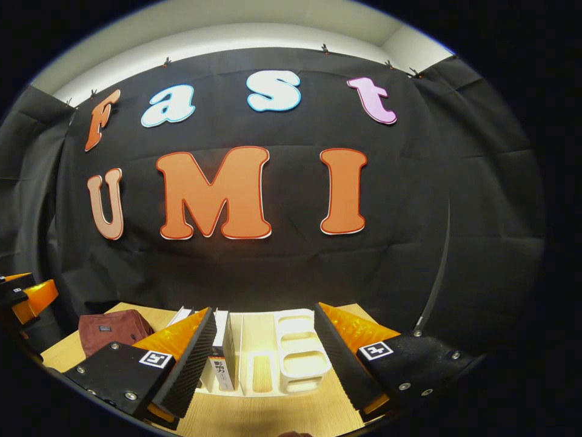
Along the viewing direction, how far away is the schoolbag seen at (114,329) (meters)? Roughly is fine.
0.31 m
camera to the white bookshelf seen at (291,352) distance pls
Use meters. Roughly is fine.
0.33 m
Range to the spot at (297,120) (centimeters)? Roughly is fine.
56 cm
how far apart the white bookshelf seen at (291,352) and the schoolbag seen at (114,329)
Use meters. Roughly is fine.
0.55 m
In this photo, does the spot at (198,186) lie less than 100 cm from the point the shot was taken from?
Yes
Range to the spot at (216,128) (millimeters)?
521 mm
